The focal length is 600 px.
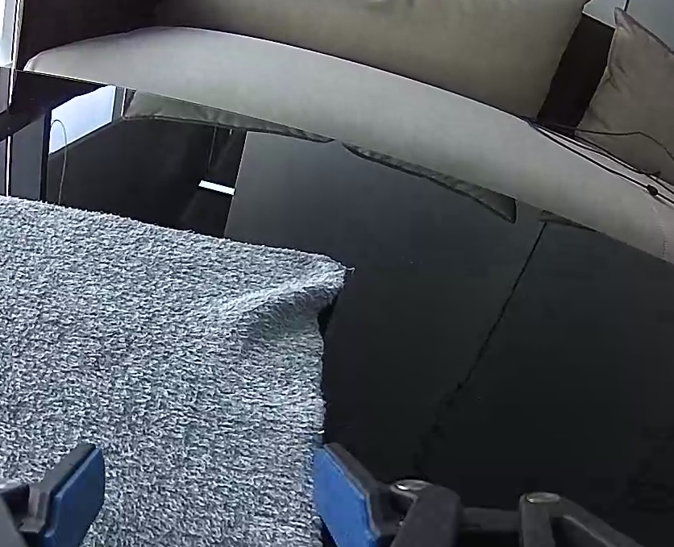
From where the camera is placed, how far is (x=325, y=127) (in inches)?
32.17

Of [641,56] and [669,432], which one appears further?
[641,56]

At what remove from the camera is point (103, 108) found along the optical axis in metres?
0.456

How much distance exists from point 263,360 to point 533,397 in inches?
5.60

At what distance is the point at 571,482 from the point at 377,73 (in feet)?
3.331

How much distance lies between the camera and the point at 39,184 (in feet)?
1.071

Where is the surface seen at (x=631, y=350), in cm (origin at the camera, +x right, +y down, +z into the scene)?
(19.9, 4.6, 36.2)

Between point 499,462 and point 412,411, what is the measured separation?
0.145ft

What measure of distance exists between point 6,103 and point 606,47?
145.3 cm

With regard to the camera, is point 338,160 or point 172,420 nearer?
point 172,420

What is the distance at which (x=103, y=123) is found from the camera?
0.427 m

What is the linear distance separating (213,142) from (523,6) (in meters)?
1.058

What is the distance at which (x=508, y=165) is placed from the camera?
875mm

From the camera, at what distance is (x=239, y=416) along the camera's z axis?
197 millimetres

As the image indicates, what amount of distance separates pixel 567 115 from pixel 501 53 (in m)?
0.341

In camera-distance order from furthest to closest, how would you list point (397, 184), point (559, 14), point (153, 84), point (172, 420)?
point (559, 14)
point (153, 84)
point (397, 184)
point (172, 420)

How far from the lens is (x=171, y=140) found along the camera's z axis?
42.9cm

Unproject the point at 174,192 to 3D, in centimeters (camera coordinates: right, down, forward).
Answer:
(-9.9, -5.1, 35.8)

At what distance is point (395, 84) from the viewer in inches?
42.63

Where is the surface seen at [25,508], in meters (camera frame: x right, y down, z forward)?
(-0.053, 0.041, 0.088)

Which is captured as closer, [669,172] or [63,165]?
[63,165]

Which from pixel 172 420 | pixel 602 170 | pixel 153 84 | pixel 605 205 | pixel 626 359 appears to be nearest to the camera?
pixel 172 420

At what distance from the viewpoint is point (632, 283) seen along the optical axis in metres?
0.463
